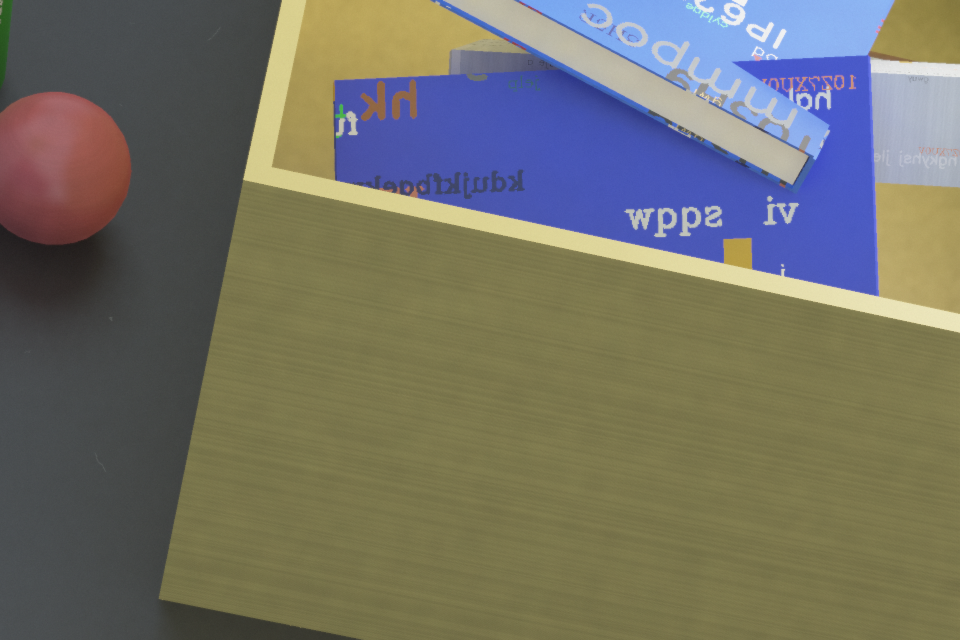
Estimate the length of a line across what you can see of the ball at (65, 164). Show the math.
Physical span ≈ 5.5 cm
Edge pixels: (65, 93), (65, 243)
Apparent span = 243 - 93 = 150 px
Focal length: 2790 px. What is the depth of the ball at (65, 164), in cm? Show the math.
Depth = focal length · physical span / apparent span = 2790 · 5.5 / 150 = 102.3 cm
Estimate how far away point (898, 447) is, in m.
0.856
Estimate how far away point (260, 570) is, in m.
0.941
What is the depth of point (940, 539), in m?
0.889
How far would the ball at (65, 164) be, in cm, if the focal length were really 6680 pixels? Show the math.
Depth = focal length · physical span / apparent span = 6680 · 5.5 / 150 = 244.9 cm
